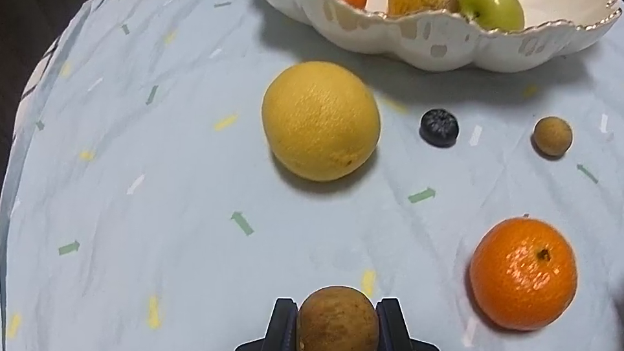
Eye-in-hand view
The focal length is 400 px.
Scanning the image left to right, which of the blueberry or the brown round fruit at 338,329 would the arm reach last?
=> the blueberry
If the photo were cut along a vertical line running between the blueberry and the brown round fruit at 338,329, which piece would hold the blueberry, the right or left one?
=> right
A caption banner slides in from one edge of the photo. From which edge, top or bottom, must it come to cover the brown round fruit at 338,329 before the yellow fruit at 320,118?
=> bottom
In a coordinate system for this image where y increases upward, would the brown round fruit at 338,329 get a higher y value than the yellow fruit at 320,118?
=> no
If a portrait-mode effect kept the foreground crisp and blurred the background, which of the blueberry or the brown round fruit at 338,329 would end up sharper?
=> the brown round fruit
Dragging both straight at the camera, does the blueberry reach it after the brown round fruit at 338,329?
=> yes
